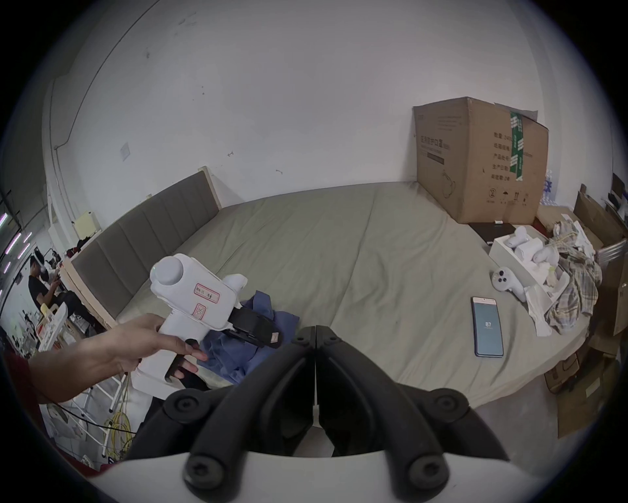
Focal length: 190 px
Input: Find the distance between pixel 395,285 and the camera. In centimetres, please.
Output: 43.6 centimetres
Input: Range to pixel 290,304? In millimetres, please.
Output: 454 millimetres
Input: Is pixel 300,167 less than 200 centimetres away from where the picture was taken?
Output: yes
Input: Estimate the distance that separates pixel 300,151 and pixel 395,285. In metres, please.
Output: 1.025 metres
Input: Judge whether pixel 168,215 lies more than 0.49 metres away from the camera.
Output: yes
